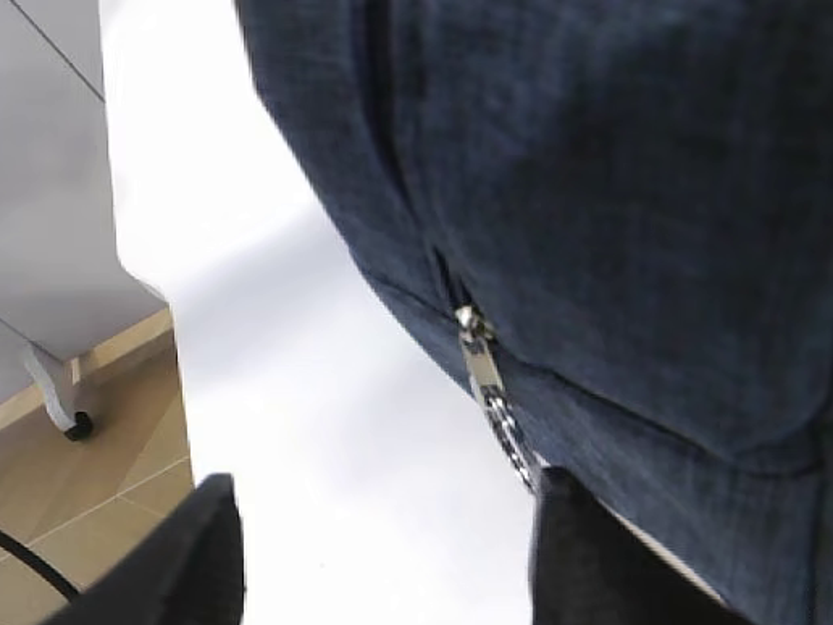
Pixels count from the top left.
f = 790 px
How far is the bag at pixel (641, 196) laterally from where the fingertips are?
right by 24 mm
